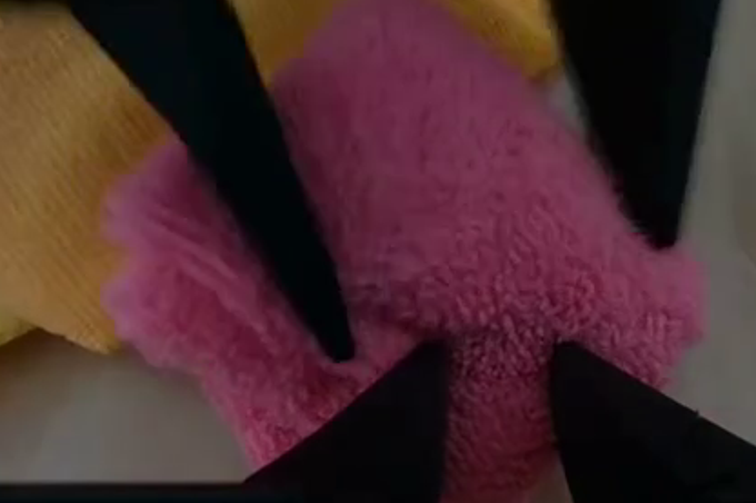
Going by the photo, to move the yellow towel at x=9, y=122 to where the pink towel at x=495, y=258 is, would you go right or left?
right
To head to the pink towel at x=495, y=258, should the yellow towel at x=9, y=122 move down or up in the image?
down
